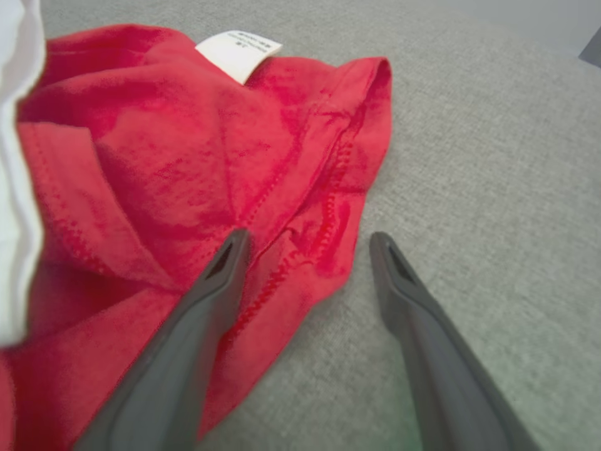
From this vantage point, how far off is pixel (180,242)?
9.7 centimeters
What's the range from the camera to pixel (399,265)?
8.8 centimeters
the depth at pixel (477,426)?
5.2 centimeters
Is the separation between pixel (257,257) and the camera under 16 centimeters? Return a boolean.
true
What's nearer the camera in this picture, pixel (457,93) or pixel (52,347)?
pixel (52,347)
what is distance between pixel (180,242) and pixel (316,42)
12.6 centimeters
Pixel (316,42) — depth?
15.7 centimeters
